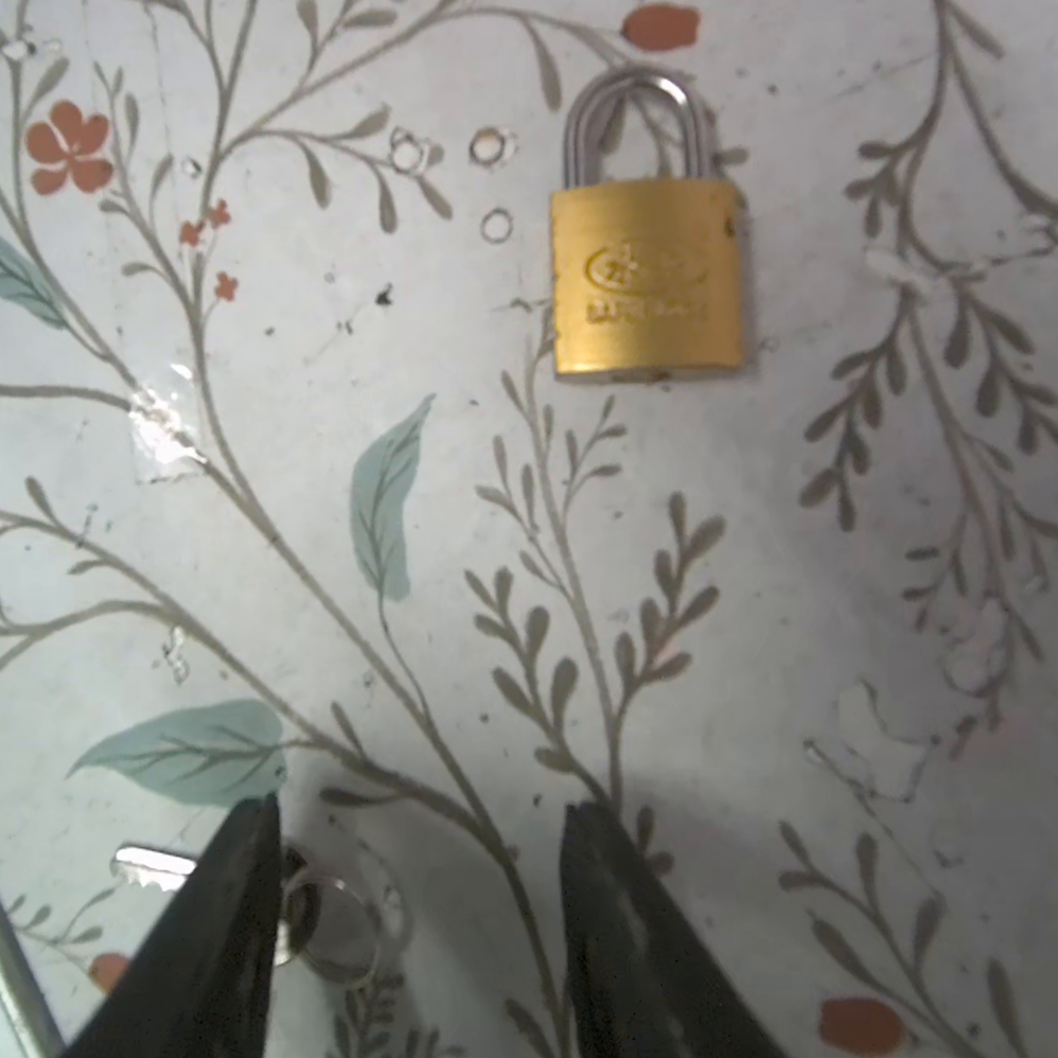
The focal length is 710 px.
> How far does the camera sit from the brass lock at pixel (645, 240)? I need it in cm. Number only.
9
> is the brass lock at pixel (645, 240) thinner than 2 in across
yes
